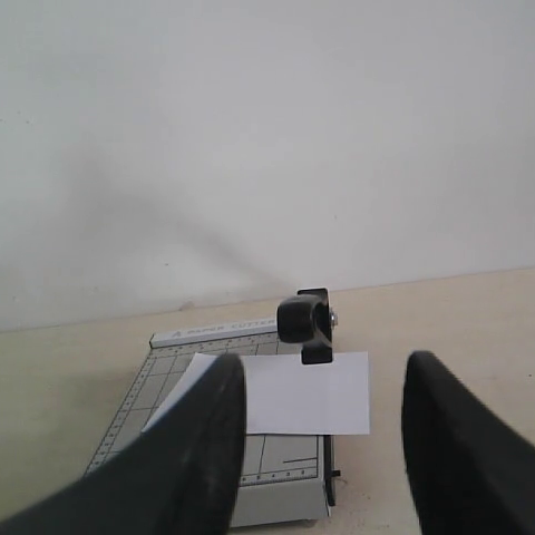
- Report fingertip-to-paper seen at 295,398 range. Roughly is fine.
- 349 mm.
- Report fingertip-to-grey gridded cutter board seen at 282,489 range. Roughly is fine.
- 283 mm.
